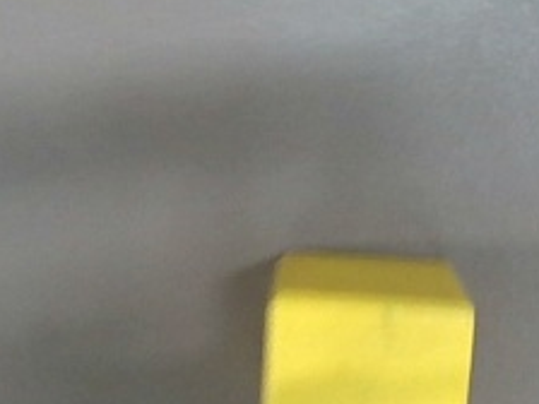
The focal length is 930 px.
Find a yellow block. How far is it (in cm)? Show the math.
Location: (369, 373)
Edge pixels: (263, 368), (469, 384)
Size in the image = √((469 - 263)² + (384 - 368)²) = 207 px
True size ≈ 4.9 cm
Depth = focal length · true size / size in the image = 930 · 4.9 / 207 = 22.0 cm
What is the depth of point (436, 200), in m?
0.26
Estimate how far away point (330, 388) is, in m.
0.22
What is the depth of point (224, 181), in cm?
26.4
